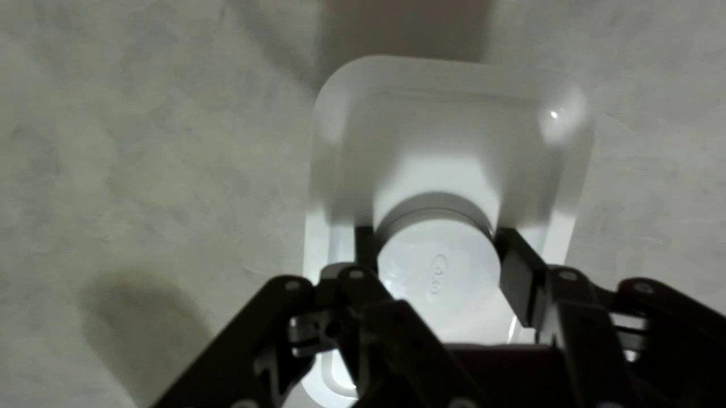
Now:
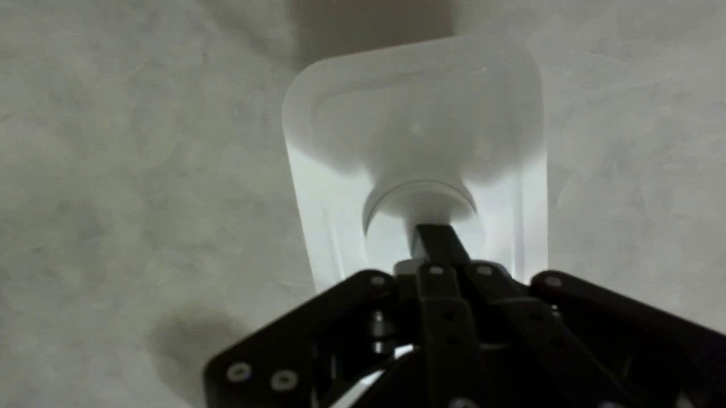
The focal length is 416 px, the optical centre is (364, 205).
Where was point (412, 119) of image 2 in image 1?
[454, 142]
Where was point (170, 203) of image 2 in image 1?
[144, 157]
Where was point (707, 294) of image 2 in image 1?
hidden
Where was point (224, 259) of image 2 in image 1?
[189, 229]
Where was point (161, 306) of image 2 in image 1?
[107, 263]
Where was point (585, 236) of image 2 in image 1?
hidden
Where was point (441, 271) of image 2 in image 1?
on the gripper
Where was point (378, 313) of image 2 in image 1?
on the gripper
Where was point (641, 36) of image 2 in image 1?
[654, 110]
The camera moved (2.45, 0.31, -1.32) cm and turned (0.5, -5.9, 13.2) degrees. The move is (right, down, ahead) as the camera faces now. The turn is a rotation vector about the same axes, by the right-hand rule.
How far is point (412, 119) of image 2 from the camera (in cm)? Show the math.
Match in image 1: (454, 142)
Lens distortion: small
Corrected for the turn = (454, 142) rotated by (-0.5, 5.9, -13.2) degrees = (482, 120)
Shift in x = 482 − 412 = 70 px
Pixels from centre = 482 − 364 = 118 px
Depth = (focal length × move right − pixels from centre × move ahead) / shift = (416 × 2.45 − 118 × (-1.32)) / 70 = (1019.2 − (-155.76)) / 70 = 1174.96 / 70 = 16.8 cm
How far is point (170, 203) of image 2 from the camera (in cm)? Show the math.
Match in image 1: (144, 157)
Lens distortion: small
Corrected for the turn = (144, 157) rotated by (-0.5, 5.9, -13.2) degrees = (192, 207)
Shift in x = 192 − 170 = 22 px
Pixels from centre = 192 − 364 = -172 px
Depth = (focal length × move right − pixels from centre × move ahead) / shift = (416 × 2.45 − (-172) × (-1.32)) / 22 = (1019.2 − 227.04) / 22 = 792.16 / 22 = 36.0 cm
